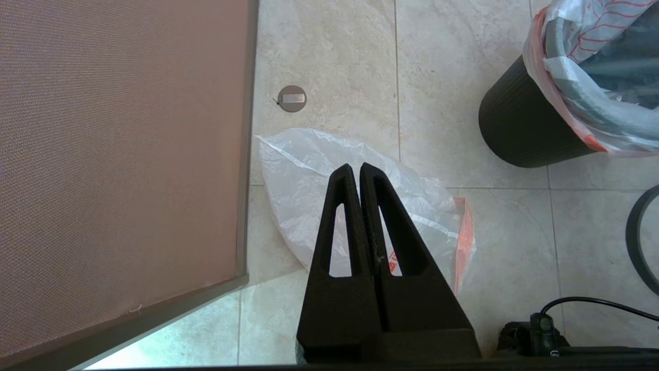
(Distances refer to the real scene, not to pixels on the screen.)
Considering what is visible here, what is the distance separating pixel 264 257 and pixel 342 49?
0.469m

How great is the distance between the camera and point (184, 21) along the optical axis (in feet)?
1.273

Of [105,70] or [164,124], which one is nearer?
[105,70]

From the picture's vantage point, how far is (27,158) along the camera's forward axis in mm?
203

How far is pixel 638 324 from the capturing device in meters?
0.640

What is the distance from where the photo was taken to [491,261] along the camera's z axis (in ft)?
2.148

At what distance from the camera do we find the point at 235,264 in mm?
571

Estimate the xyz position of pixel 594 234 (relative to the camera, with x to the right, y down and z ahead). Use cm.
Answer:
(53.2, 9.0, 66.6)

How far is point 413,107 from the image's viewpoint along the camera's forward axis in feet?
2.340

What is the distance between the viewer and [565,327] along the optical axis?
2.091 feet

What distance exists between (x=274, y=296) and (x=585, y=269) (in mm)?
606

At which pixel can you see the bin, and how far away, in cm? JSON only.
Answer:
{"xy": [519, 129], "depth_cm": 61.3}

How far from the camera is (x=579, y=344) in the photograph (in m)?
0.633

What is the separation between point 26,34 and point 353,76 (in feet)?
1.936

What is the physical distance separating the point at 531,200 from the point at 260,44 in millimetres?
655

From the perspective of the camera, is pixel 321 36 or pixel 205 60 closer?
pixel 205 60

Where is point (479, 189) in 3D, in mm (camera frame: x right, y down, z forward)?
(305, 2, 680)

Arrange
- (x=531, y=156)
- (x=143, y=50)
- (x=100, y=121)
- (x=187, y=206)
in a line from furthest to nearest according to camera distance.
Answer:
(x=531, y=156), (x=187, y=206), (x=143, y=50), (x=100, y=121)
